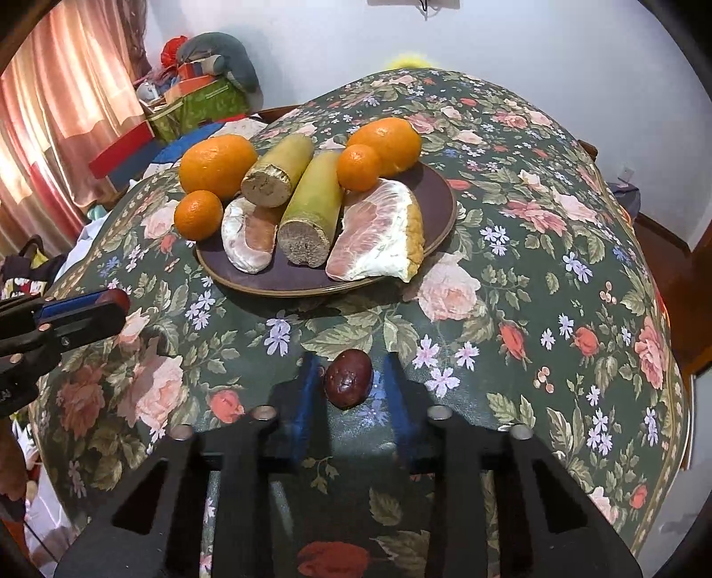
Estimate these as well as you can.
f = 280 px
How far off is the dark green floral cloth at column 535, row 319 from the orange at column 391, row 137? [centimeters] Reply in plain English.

About 15.6 centimeters apart.

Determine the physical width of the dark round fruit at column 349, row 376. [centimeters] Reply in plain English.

It measures about 2.1 centimeters.

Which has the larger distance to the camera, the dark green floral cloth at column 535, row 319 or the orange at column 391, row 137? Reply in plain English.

I think the orange.

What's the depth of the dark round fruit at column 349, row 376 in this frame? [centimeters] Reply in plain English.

11.2 centimeters or so.

